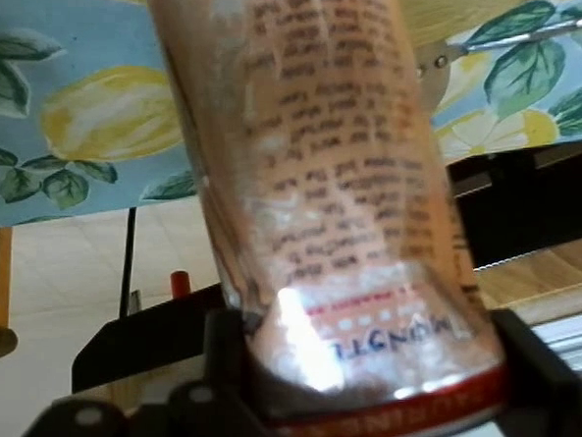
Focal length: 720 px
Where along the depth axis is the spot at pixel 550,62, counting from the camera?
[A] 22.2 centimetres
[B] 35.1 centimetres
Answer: B
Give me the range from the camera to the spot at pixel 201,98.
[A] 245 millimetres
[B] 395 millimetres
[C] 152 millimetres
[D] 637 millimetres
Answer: C
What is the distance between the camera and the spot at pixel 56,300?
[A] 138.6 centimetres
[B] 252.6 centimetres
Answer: B
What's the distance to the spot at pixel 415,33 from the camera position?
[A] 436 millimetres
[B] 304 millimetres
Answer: B
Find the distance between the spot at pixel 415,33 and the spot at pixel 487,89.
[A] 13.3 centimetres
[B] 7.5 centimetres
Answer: B
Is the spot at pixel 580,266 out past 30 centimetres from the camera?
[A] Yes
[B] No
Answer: A
